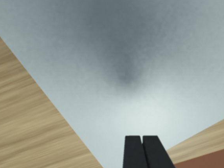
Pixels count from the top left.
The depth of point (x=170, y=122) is 14.3 centimeters.
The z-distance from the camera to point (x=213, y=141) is 14.5 centimeters.
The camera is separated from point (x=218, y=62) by 13.0 centimeters.
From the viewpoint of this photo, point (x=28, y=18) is 13.1 centimeters away.
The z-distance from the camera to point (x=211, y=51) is 12.9 centimeters.
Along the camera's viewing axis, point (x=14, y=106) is 14.8 centimeters out.
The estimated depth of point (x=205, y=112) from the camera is 14.0 centimeters.
